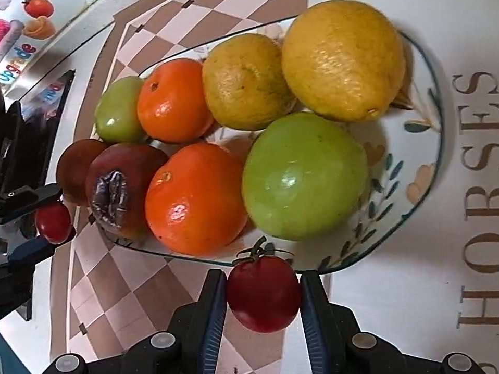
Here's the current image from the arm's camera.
- Would the green apple at (306, 171) make it through a 1.4 inches-wide passage?
- Nope.
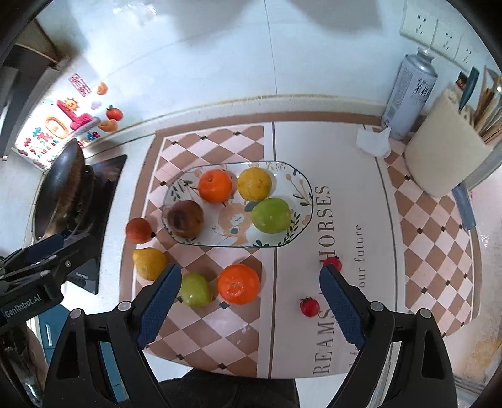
- Would the yellow citrus fruit at (253, 182) make it through a 5.1 inches-wide passage?
- Yep.
